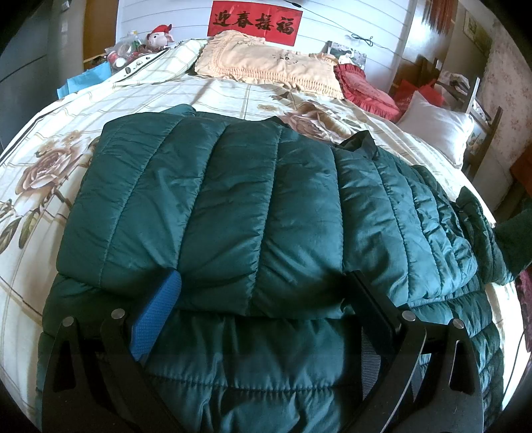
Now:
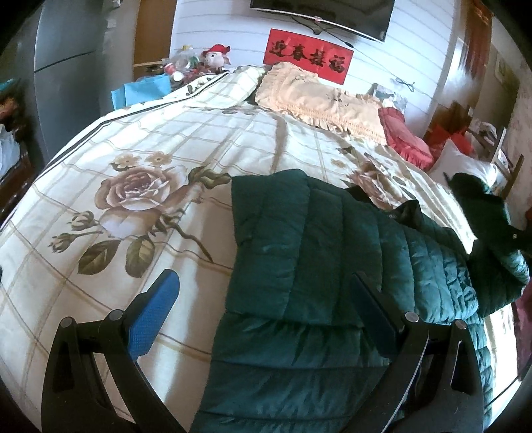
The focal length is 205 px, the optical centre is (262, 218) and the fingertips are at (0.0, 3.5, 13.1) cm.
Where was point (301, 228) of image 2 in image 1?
[145, 161]
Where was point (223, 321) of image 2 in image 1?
[54, 284]
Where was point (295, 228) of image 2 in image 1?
[137, 162]
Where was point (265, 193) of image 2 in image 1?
[118, 130]
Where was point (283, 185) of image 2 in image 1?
[146, 119]
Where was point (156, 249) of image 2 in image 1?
[38, 219]
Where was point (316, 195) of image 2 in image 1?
[185, 122]
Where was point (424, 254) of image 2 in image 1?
[371, 184]
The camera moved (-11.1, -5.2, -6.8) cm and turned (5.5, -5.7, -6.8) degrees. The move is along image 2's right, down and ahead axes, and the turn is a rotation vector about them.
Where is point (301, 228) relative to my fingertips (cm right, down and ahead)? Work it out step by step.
In image 1: (145, 161)
Lens distortion: too large to triangulate
Estimated depth ≈ 21.2 cm
Right of the camera = (x - centre x) × depth / focal length = (301 - 262) × 21.2 / 205 = 4.0 cm
Down from the camera = (y - centre y) × depth / focal length = (228 - 218) × 21.2 / 205 = 1.0 cm
From the fingertips = (right, down, depth) - fingertips = (4.0, 1.0, 21.2) - (0.0, 3.5, 13.1) = (4.0, -2.5, 8.1) cm
Between the fingers? no
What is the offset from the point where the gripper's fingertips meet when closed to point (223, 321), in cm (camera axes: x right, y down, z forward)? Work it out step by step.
In image 1: (54, 284)
Lens distortion: too large to triangulate
Estimated depth ≈ 15.7 cm
Right of the camera ≈ -3.4 cm
Down from the camera ≈ 8.8 cm
From the fingertips = (right, down, depth) - fingertips = (-3.4, 8.8, 15.7) - (0.0, 3.5, 13.1) = (-3.4, 5.3, 2.6) cm
Between the fingers? no
